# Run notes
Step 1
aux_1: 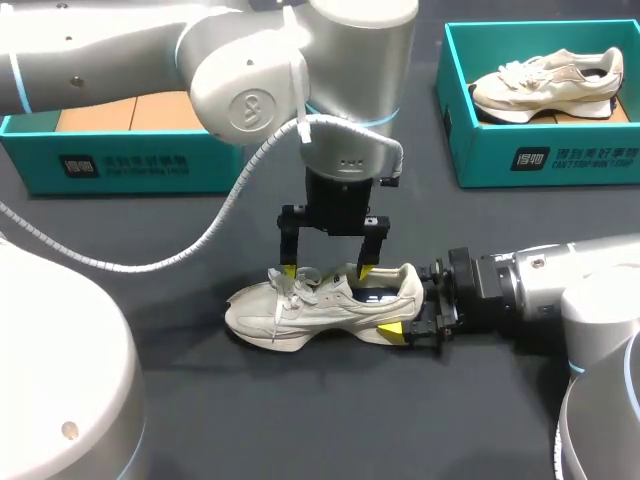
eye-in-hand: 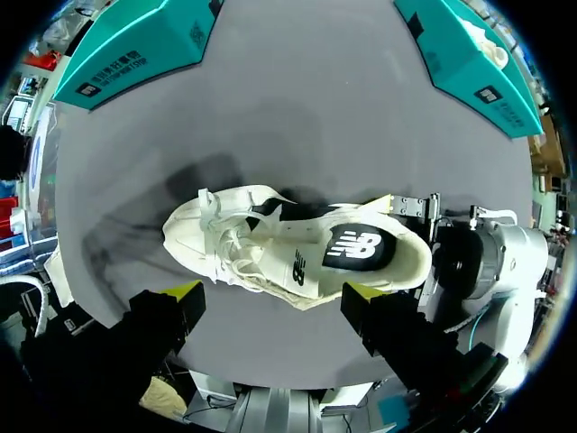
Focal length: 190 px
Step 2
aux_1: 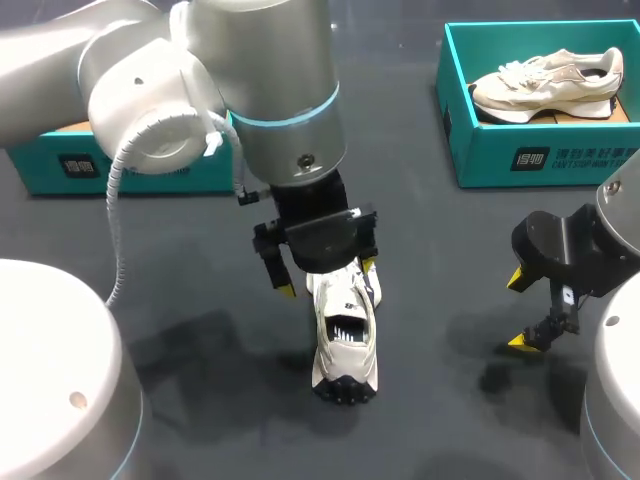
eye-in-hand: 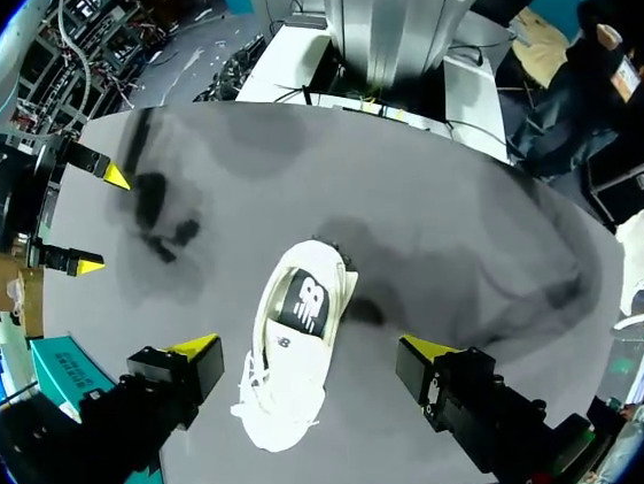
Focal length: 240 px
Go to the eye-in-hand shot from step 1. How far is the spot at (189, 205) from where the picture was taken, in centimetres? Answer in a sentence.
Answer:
The distance from the camera to the spot at (189, 205) is 19.8 cm.
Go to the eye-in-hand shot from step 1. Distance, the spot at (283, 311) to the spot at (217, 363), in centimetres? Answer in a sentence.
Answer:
A straight line from the spot at (283, 311) to the spot at (217, 363) would be 20.4 cm long.
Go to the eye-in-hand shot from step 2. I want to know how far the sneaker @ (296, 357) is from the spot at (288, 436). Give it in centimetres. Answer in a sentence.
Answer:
The real-world distance between the sneaker @ (296, 357) and the spot at (288, 436) is approximately 12.9 cm.
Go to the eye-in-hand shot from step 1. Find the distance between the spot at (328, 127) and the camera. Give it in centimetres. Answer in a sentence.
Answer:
From the lens, the spot at (328, 127) is about 22.2 cm away.
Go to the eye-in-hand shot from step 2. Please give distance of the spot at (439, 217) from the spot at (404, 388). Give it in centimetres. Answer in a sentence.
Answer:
Taking depth into account, the spot at (439, 217) and the spot at (404, 388) are 24.1 cm apart.
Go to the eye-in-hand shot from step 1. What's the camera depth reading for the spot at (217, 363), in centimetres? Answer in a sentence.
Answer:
From the lens, the spot at (217, 363) is about 28.2 cm away.
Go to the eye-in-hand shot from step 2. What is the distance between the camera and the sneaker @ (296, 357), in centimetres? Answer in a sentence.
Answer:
From where the picture was taken, the sneaker @ (296, 357) is about 21.6 cm away.
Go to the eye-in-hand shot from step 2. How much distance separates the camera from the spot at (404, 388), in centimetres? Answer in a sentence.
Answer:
The distance between the lens and the spot at (404, 388) is 27.6 cm.
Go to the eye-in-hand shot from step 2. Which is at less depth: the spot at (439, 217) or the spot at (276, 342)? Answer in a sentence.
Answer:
The nearer to the camera, of the spot at (439, 217) and the spot at (276, 342), is the spot at (276, 342).
